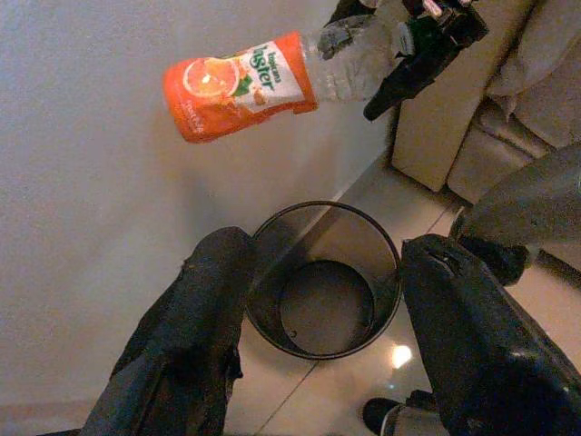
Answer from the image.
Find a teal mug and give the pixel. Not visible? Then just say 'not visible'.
not visible
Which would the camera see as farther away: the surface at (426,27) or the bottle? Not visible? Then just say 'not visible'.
The bottle is the farther one.
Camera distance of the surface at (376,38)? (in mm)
Its depth is about 247 millimeters.
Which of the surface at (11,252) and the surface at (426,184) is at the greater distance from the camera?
The surface at (426,184) lies farther out.
